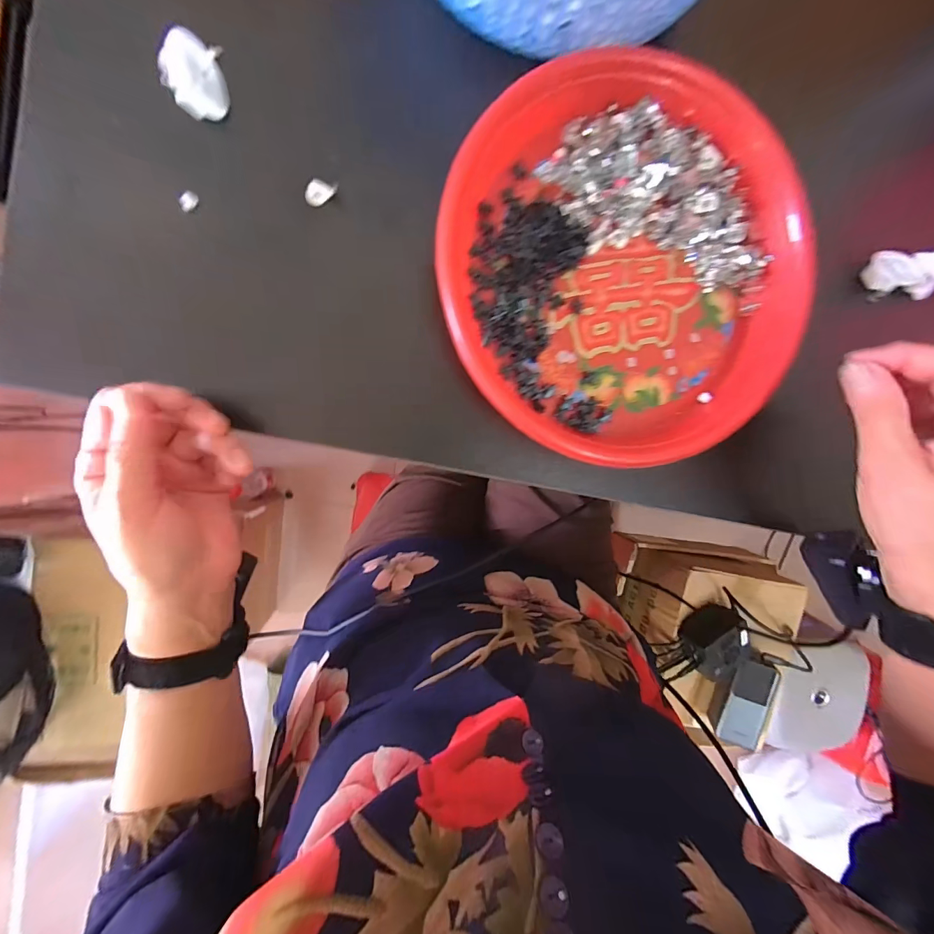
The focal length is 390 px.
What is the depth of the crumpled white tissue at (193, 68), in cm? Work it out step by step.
Opposite edges: (181, 26), (200, 121)
Actual size ≈ 5.2 cm
Size in the image = √((200 - 181)² + (121 - 26)²) = 97 px
Distance from the camera = focal length · actual size / size in the image = 390 · 5.2 / 97 = 20.9 cm
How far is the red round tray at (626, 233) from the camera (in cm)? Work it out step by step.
Opposite edges: (626, 48), (626, 468)
Actual size ≈ 27.2 cm
Size in the image = 468 - 48 = 420 px
Distance from the camera = focal length · actual size / size in the image = 390 · 27.2 / 420 = 25.3 cm
